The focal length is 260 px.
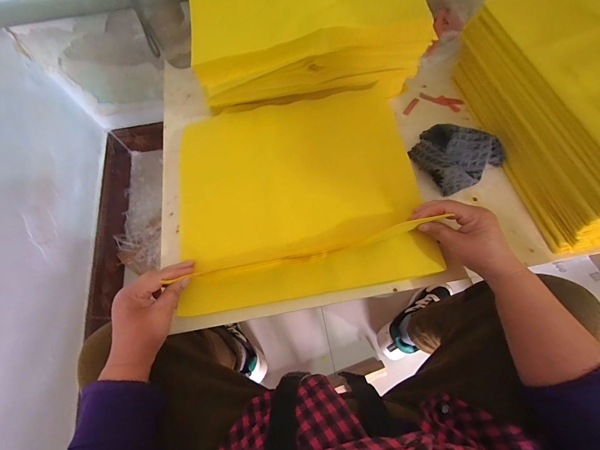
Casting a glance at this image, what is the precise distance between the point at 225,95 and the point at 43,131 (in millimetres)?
583

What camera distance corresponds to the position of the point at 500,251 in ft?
0.979

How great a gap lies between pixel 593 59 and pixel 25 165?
1.026 meters

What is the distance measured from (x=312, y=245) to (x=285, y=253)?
40 mm

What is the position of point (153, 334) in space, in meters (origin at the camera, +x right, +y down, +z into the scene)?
(-0.168, 0.126, 0.295)

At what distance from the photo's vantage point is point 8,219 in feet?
1.757

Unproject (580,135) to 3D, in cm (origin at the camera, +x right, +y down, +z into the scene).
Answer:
(33.3, -10.7, 30.4)

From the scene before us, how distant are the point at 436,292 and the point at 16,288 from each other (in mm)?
1003

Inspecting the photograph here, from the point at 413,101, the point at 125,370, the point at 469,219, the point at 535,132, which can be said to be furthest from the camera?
the point at 413,101

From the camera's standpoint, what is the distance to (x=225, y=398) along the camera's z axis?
0.356 m

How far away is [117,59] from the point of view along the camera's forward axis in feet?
2.282

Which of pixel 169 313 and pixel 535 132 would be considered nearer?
pixel 169 313

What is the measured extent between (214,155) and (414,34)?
361 mm

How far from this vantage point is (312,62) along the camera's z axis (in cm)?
40.2

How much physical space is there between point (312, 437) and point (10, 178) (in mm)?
774

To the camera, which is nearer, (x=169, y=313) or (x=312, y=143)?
(x=169, y=313)

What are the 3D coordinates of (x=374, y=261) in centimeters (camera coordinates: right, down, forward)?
(10.2, 5.0, 35.0)

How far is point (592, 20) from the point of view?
31.6 centimetres

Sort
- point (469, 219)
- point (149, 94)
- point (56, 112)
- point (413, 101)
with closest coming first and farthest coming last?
point (469, 219) → point (413, 101) → point (56, 112) → point (149, 94)

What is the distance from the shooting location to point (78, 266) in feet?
2.199

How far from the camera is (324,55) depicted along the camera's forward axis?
39.3 cm

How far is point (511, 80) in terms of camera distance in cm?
37.4

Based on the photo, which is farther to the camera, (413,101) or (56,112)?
(56,112)
